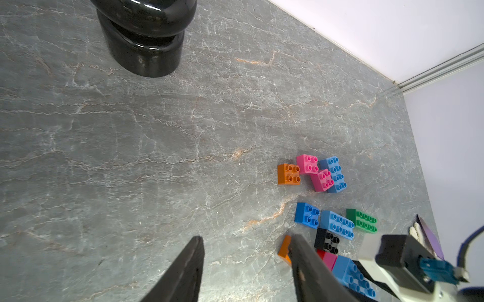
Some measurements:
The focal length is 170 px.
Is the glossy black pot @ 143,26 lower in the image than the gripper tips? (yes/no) no
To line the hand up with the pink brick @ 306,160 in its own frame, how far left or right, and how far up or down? 11.3 cm right and 6.9 cm down
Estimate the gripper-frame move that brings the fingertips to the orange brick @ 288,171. 7.5 cm right, 7.4 cm down and 17.8 cm forward
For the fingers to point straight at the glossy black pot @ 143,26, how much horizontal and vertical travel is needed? 9.7 cm left and 11.3 cm up
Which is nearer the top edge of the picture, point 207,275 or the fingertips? the fingertips
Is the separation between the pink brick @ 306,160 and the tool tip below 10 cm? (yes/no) no
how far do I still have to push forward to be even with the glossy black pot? 13.3 cm
